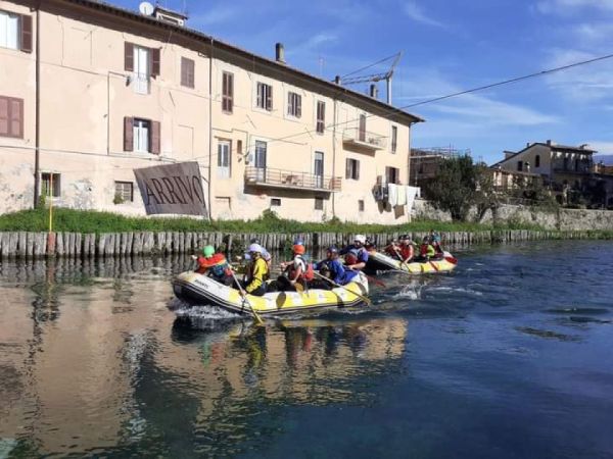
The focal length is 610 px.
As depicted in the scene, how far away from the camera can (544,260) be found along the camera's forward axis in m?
32.0

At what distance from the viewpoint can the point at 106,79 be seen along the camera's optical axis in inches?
1121

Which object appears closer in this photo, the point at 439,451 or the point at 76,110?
the point at 439,451

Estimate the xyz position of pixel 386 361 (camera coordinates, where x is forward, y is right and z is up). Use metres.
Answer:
(10.94, 1.44, -2.37)

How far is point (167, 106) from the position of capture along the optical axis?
31047mm

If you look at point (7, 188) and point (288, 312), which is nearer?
point (288, 312)

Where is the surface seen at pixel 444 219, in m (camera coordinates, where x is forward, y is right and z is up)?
(51.41, 11.67, 0.82)

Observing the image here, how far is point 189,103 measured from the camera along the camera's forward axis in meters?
32.2

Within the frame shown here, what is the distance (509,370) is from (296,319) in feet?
16.6

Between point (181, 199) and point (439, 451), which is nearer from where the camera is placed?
point (439, 451)

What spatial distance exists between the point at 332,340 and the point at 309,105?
29.2 meters

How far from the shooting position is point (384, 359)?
36.3 feet

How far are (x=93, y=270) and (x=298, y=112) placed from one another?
69.3 ft

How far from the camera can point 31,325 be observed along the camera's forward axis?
1250 cm

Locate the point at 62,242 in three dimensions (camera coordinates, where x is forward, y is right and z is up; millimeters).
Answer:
(24156, -9654, -506)

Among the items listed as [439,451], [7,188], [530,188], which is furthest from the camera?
[530,188]

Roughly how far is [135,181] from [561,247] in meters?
30.2

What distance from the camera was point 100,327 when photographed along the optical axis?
1263 cm

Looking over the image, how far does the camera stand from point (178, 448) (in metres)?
7.06

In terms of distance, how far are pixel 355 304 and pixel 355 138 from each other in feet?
97.2

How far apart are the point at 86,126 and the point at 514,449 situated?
2509 centimetres

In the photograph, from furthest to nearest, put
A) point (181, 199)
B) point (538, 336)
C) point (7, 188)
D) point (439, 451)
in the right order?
1. point (181, 199)
2. point (7, 188)
3. point (538, 336)
4. point (439, 451)

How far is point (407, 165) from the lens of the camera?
165 ft
